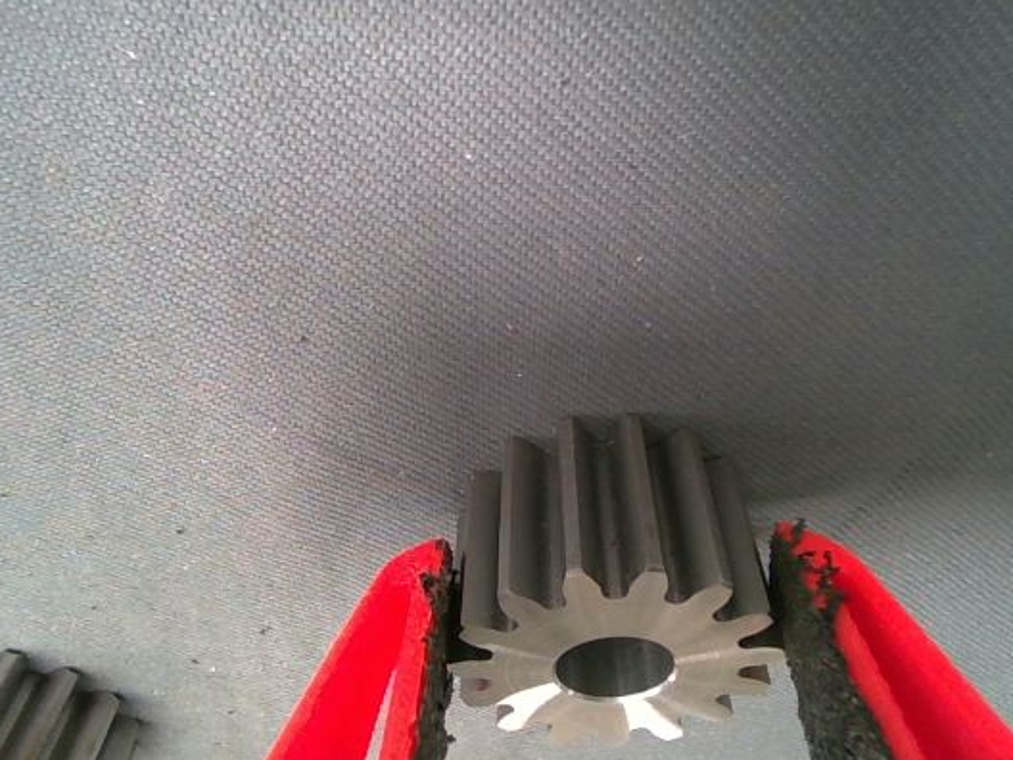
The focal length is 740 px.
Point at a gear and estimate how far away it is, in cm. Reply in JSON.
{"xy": [616, 592], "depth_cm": 7.9}
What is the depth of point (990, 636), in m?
0.14
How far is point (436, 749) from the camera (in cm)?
7.3
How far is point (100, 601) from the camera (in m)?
0.12
